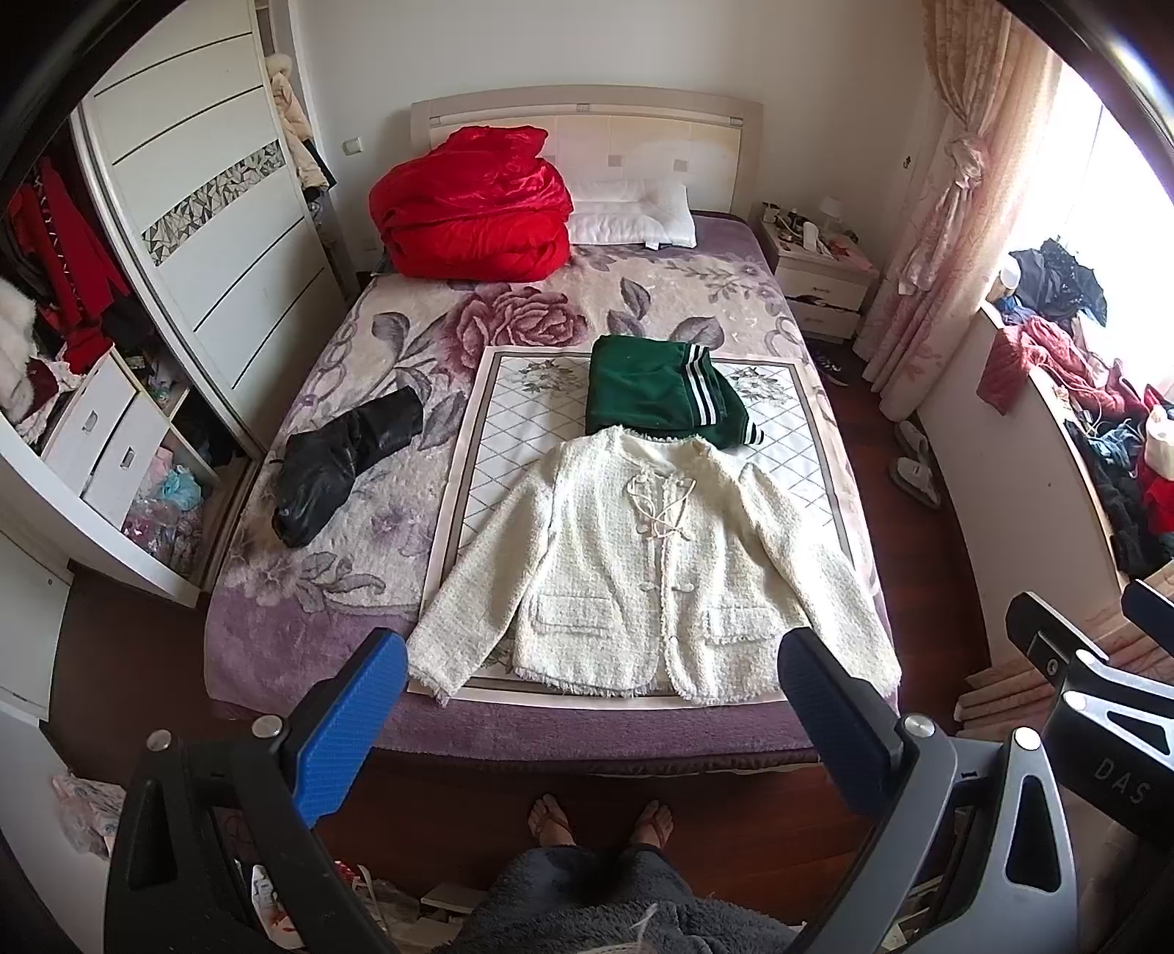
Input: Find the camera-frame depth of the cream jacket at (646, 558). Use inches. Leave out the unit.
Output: 32.4
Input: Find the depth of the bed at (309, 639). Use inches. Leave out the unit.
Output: 28.9
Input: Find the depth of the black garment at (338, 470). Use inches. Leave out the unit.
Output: 33.4
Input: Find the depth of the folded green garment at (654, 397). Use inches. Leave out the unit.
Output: 37.6
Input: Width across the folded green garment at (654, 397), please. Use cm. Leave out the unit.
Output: 34.4
